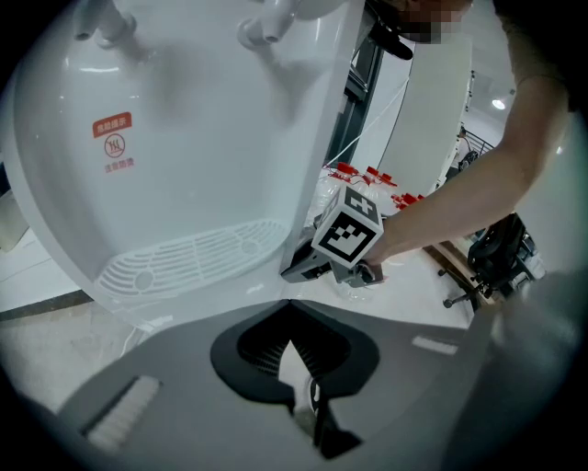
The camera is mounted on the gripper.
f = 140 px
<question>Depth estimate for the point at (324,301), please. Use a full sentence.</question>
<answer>From the lens, the point at (324,301) is about 59.3 centimeters away.</answer>
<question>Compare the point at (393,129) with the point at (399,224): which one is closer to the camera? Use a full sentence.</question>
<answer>Of the point at (393,129) and the point at (399,224), the shallower in depth is the point at (399,224).</answer>
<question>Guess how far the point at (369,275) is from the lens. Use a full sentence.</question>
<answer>From the viewpoint of this photo, the point at (369,275) is 21.4 centimeters away.</answer>
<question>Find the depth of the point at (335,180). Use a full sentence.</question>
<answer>Looking through the camera, the point at (335,180) is about 50.0 centimeters away.</answer>
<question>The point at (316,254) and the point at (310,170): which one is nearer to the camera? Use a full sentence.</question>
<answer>The point at (316,254) and the point at (310,170) differ in depth, and the closer of them is the point at (310,170).</answer>
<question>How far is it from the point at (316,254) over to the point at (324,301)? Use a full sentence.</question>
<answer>In the real scene, the point at (316,254) and the point at (324,301) are separated by 49.2 centimeters, point to point.</answer>
